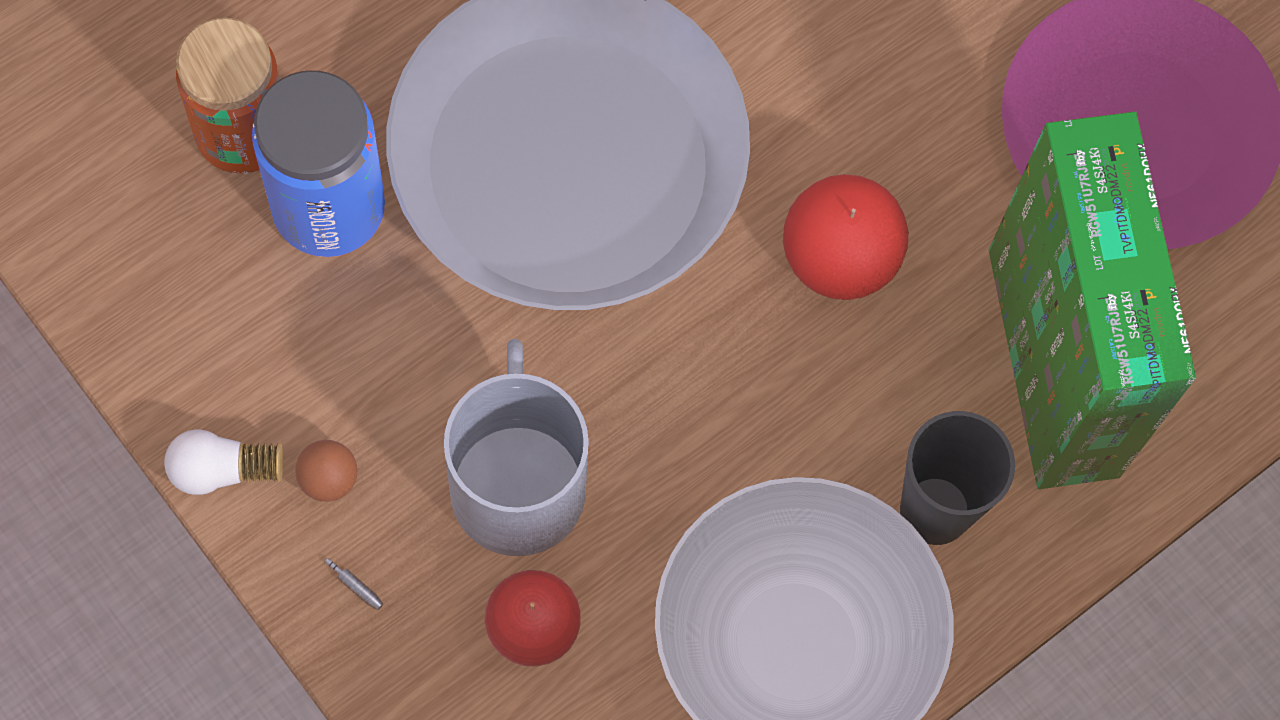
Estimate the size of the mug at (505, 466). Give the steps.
Real size ~ 10.6 cm
Endpoints: (454, 513), (575, 405)
Apparent size = sqrt((575 - 454)**2 + (513 - 405)**2) = 162 px
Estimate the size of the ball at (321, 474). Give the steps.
Real size ~ 3.9 cm
Endpoints: (304, 492), (347, 449)
Apparent size = sqrt((347 - 304)**2 + (492 - 449)**2) = 61 px
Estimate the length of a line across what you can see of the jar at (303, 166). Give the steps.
Real size ~ 7.3 cm
Endpoints: (262, 177), (376, 149)
Apparent size = sqrt((376 - 262)**2 + (177 - 149)**2) = 117 px
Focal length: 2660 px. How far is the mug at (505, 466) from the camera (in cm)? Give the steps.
Distance from the camera = focal length * real size / apparent size = 2660 * 10.6 / 162 = 174.0 cm
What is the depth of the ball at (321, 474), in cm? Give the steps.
Distance from the camera = focal length * real size / apparent size = 2660 * 3.9 / 61 = 170.1 cm
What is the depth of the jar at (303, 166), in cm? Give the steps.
Distance from the camera = focal length * real size / apparent size = 2660 * 7.3 / 117 = 166.0 cm
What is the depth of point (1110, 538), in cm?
172.4
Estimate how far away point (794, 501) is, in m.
1.680
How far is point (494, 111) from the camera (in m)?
1.799
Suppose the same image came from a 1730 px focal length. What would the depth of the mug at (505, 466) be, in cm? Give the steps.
Distance from the camera = focal length * real size / apparent size = 1730 * 10.6 / 162 = 113.2 cm
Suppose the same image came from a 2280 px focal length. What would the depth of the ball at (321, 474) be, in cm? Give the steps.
Distance from the camera = focal length * real size / apparent size = 2280 * 3.9 / 61 = 145.8 cm
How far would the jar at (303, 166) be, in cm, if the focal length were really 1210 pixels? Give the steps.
Distance from the camera = focal length * real size / apparent size = 1210 * 7.3 / 117 = 75.5 cm
